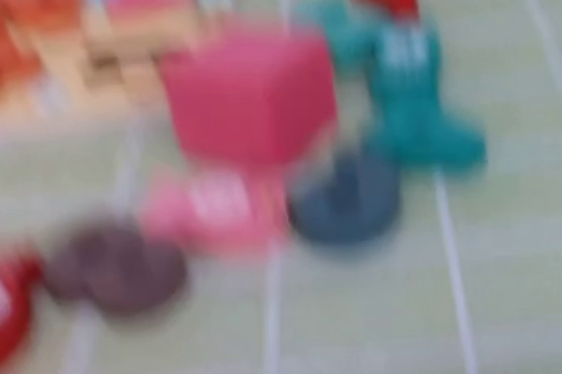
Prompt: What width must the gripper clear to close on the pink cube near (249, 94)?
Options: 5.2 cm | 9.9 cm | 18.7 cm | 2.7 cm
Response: 5.2 cm

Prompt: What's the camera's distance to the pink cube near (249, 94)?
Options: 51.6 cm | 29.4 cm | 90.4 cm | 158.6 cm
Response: 29.4 cm

